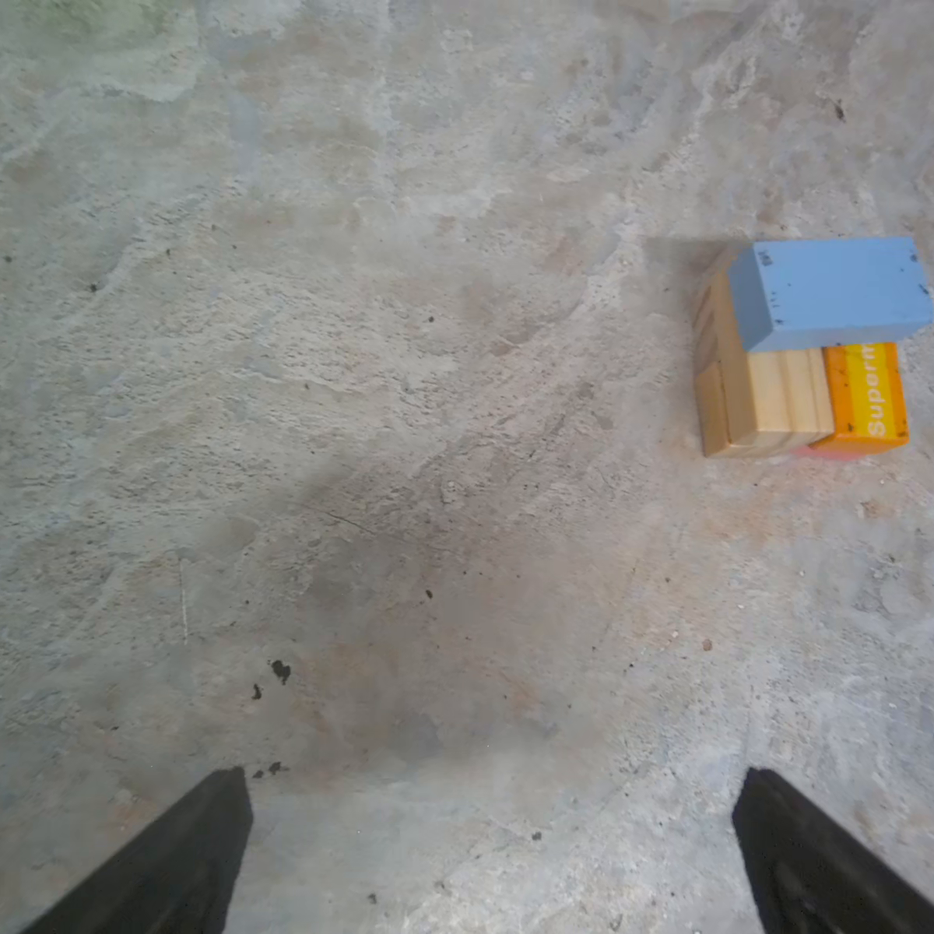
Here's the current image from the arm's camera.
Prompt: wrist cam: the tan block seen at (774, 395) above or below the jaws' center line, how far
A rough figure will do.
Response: 4 cm up.

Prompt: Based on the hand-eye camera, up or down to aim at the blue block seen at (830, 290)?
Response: Up.

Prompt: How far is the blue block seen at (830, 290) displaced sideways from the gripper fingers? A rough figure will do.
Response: 11 cm right.

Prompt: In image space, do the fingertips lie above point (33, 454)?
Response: No.

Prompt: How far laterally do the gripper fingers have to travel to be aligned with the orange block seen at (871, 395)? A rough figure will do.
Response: 13 cm right.

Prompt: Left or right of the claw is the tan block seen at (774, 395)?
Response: Right.

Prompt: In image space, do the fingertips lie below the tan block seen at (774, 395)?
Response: Yes.

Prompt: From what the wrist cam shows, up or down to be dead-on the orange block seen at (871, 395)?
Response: Up.

